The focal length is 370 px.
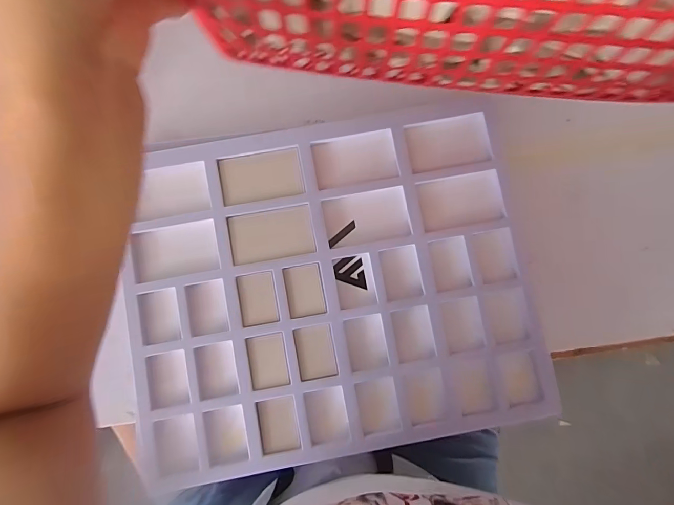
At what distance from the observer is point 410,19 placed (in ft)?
0.751

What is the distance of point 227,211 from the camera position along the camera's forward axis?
0.402 meters

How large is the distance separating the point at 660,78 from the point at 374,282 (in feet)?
0.903

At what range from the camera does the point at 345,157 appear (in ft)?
1.355

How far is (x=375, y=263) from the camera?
0.395 metres

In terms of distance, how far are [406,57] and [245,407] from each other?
350 mm

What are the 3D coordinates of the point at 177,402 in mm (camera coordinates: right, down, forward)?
(-163, 154, 379)

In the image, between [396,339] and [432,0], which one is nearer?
[432,0]

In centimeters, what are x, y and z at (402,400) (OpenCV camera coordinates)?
(6.7, 15.3, 38.3)

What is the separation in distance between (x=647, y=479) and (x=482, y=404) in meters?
1.099

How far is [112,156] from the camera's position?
6.75 inches

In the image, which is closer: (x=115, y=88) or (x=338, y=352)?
(x=115, y=88)

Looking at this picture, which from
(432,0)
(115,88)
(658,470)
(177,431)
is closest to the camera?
(115,88)

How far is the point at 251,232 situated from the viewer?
404 mm

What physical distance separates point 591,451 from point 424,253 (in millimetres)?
1125

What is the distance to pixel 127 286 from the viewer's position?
390 millimetres

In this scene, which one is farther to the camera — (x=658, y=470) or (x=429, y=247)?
(x=658, y=470)

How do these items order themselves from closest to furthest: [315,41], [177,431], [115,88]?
[115,88] < [315,41] < [177,431]

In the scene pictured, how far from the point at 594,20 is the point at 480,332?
281 mm

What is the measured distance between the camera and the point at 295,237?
15.88 inches

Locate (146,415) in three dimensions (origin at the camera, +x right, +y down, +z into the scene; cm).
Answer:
(-19.5, 16.7, 37.8)

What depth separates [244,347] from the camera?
38.6 cm

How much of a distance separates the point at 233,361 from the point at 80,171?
0.870 ft
